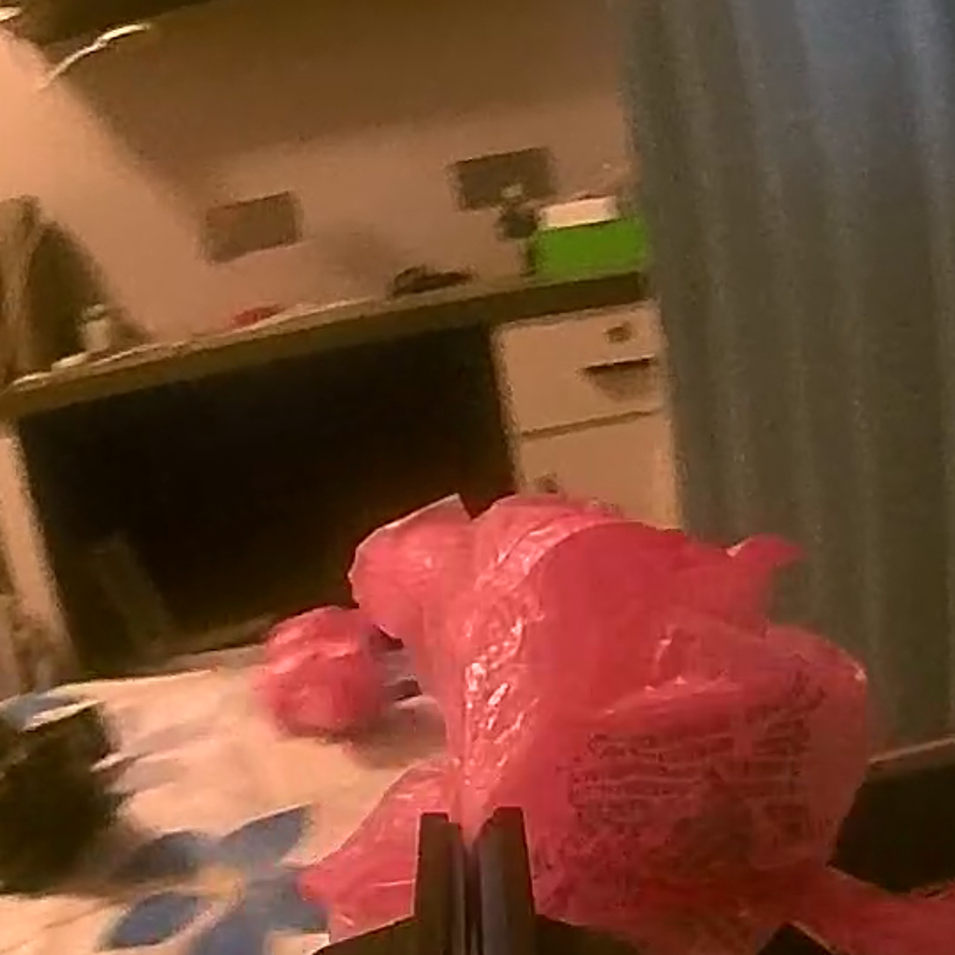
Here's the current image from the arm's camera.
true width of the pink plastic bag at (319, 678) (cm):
5.8
